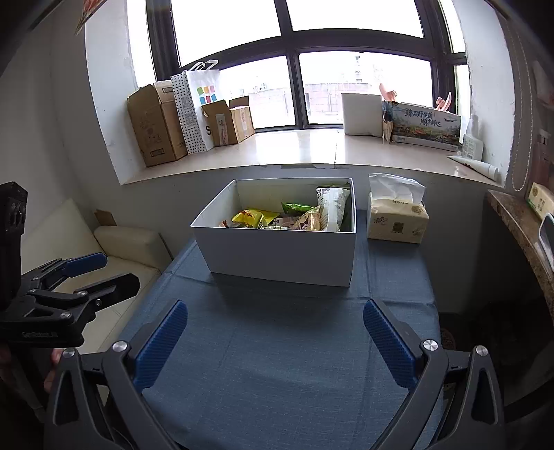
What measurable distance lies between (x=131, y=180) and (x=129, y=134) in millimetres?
254

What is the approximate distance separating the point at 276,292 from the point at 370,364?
0.206m

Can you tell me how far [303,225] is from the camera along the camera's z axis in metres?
0.392

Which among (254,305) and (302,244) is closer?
(302,244)

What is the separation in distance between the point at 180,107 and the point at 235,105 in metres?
0.312

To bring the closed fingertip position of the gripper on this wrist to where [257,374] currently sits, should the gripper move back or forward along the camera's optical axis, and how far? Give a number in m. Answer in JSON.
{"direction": "forward", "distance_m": 0.132}

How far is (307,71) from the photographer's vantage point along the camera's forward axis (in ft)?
2.541

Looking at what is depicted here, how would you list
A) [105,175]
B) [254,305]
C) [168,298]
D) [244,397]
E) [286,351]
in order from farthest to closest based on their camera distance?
1. [105,175]
2. [168,298]
3. [254,305]
4. [286,351]
5. [244,397]

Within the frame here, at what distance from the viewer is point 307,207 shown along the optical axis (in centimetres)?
45.9

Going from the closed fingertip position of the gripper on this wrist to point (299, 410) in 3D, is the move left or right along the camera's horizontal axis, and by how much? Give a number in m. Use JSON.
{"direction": "right", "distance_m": 0.034}

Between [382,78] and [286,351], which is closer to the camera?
[286,351]

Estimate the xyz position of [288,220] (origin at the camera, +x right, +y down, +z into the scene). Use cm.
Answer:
(3.4, -4.4, 47.8)

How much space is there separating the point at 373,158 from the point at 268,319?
486 millimetres

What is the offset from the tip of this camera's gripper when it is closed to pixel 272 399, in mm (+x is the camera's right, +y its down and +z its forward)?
(-2, 178, 98)

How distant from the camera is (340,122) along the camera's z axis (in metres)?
0.904

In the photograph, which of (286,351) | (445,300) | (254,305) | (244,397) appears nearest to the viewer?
(244,397)

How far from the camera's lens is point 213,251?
1.297ft

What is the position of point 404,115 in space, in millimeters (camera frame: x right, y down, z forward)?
(472, -448, 560)

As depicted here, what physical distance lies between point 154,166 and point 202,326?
2.821 ft

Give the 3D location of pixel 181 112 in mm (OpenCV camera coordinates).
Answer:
(-402, -560, 751)

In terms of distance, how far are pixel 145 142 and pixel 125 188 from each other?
243mm

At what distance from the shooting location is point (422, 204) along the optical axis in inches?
15.20

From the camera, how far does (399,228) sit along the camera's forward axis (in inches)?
15.68

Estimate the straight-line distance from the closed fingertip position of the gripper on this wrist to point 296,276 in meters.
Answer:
0.250

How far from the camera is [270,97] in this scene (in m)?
0.913

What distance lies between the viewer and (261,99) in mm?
930
